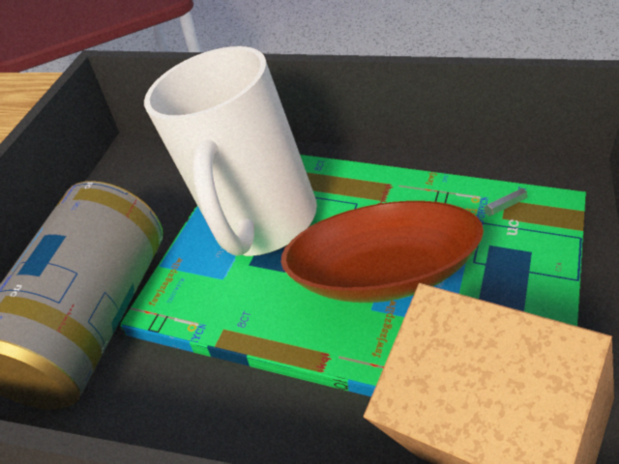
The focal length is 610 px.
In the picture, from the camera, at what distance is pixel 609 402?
0.26 metres

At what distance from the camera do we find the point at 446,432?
0.22 metres

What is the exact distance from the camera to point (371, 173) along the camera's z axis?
0.43m

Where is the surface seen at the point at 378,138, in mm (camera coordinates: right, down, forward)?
(52, -70, 462)

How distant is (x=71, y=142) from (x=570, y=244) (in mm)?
353

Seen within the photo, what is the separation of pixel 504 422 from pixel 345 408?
122 millimetres

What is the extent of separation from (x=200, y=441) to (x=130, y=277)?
10.2 centimetres

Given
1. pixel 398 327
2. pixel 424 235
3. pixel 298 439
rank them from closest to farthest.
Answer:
1. pixel 298 439
2. pixel 398 327
3. pixel 424 235

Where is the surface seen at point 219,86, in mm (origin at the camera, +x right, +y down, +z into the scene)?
(-55, -89, 375)

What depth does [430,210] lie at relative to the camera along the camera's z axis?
0.38m

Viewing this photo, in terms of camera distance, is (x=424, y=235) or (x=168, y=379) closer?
(x=168, y=379)

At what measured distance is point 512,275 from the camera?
355 mm

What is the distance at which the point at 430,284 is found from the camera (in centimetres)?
30.1

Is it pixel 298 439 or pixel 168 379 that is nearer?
pixel 298 439

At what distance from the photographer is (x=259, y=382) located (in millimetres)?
338

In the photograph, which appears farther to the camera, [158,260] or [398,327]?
[158,260]

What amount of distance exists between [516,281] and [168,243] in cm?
22.7

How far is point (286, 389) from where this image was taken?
0.33 m

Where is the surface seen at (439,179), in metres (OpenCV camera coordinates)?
(0.089, -0.036, 0.418)

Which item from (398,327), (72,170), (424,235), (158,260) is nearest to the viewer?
(398,327)

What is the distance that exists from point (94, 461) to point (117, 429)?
3.57 inches

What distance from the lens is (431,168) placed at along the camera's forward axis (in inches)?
17.43

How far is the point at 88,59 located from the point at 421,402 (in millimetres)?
375
